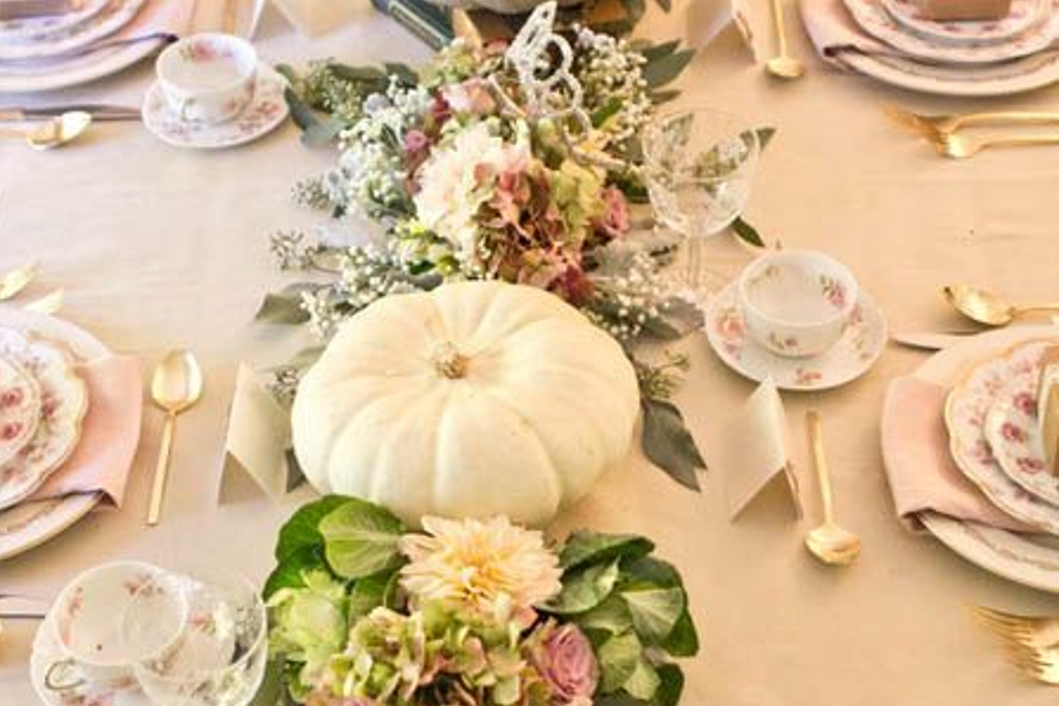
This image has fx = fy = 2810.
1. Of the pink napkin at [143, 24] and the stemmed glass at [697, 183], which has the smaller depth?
stemmed glass
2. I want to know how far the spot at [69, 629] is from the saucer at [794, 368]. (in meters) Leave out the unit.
0.66
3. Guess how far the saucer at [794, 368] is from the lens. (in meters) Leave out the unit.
2.42
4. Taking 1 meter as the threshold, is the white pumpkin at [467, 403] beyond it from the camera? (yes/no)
yes
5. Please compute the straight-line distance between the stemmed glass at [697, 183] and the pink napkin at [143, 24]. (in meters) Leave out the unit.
0.67
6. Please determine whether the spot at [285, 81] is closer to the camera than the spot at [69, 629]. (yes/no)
no
